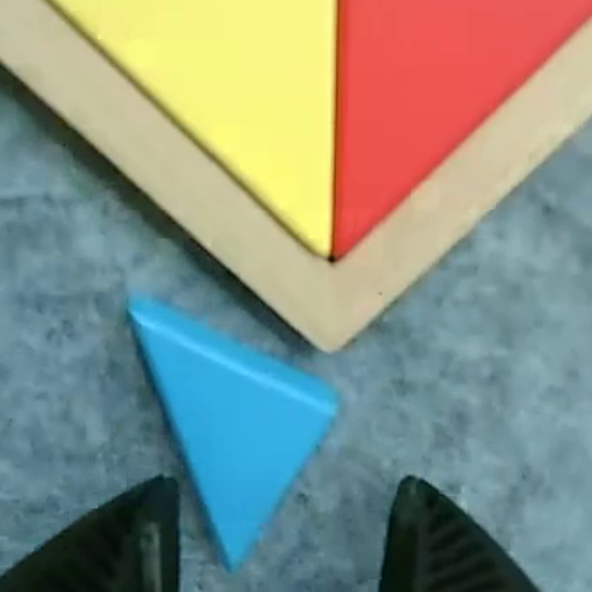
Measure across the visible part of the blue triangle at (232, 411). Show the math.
True size ≈ 2.3 cm
Edges: (173, 435), (317, 377)
Apparent size = √((317 − 173)² + (435 − 377)²) = 155 px
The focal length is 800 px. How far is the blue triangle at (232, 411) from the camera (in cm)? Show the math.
Distance from the camera = focal length × true size / apparent size = 800 × 2.3 / 155 = 11.9 cm
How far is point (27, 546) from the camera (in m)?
0.139
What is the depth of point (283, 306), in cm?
11.1
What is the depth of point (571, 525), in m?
0.133
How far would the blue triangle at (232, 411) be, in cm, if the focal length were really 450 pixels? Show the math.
Distance from the camera = focal length × true size / apparent size = 450 × 2.3 / 155 = 6.7 cm
